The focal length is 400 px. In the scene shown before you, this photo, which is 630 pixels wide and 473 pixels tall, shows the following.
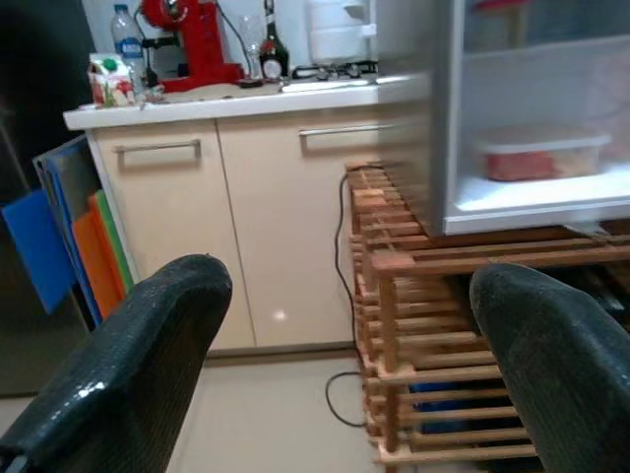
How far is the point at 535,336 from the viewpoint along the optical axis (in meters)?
0.08

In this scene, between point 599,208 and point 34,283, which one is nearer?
point 599,208

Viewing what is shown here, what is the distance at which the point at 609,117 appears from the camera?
0.67 metres

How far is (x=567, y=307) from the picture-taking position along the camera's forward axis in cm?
7.0

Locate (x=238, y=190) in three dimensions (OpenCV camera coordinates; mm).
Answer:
(-199, -113, 966)

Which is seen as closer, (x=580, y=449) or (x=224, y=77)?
(x=580, y=449)

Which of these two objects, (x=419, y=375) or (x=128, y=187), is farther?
(x=128, y=187)

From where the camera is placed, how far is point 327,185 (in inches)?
37.79

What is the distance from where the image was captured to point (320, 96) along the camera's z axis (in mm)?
871

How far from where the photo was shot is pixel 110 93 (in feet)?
2.93

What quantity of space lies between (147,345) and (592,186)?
66.2 cm

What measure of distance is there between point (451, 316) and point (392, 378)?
6.99 inches

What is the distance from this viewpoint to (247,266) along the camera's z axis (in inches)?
41.57

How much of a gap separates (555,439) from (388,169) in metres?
0.77

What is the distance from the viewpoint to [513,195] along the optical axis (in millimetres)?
568

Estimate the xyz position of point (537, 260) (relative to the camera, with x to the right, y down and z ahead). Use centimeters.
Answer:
(26.9, 2.9, 49.3)

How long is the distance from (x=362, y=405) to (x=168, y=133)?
0.83m

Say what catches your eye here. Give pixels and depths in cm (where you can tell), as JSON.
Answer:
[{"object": "small carton", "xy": [106, 81], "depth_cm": 88.0}, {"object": "pale countertop", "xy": [227, 99], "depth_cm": 89.2}, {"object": "blue cap", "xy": [121, 8]}, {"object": "glossy red appliance", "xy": [192, 44], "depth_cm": 110.8}]
